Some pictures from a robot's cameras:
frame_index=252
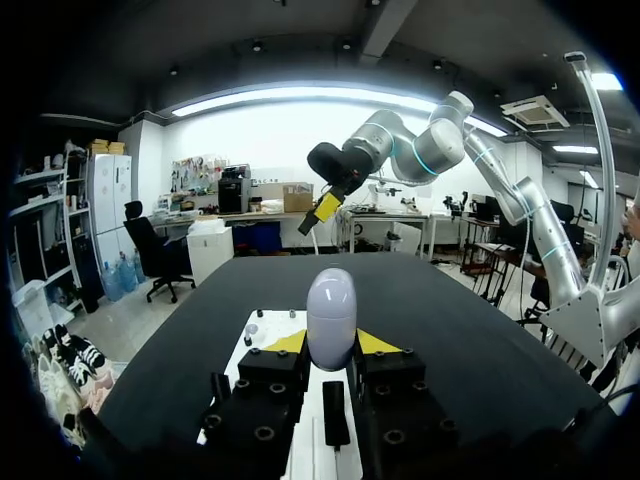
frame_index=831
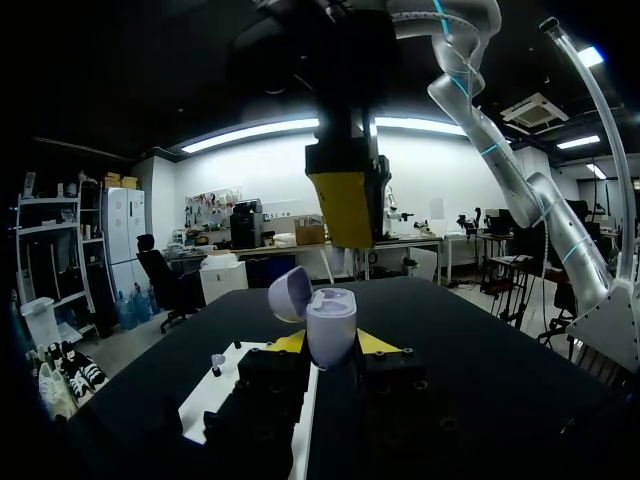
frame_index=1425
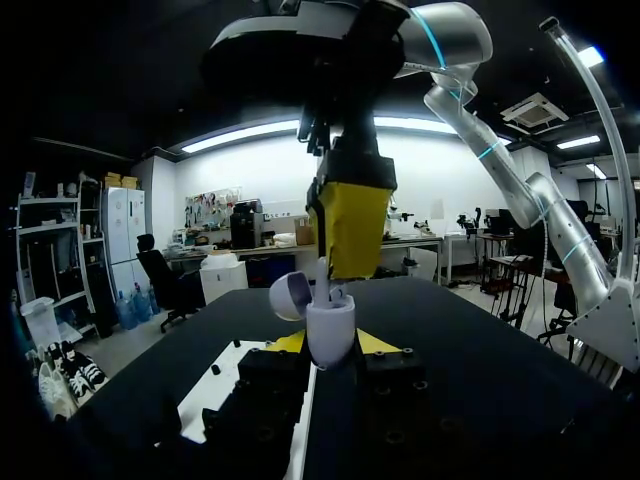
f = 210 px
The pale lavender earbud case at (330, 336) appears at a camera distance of 86 millimetres.
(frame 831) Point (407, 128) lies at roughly 3018 millimetres from the camera.
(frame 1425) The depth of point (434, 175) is 3078 millimetres.
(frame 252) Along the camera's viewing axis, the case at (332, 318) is 96 millimetres out.
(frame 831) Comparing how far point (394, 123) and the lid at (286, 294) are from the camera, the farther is point (394, 123).
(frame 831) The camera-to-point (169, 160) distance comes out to 2765 millimetres.
